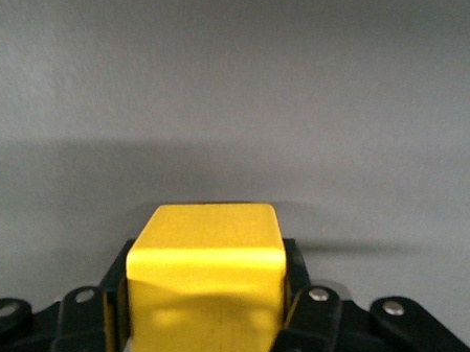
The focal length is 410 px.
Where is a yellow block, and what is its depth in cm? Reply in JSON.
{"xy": [204, 262], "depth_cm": 12.5}
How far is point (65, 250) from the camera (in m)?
0.19
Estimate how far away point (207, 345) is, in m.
0.13
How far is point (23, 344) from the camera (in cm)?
10.3
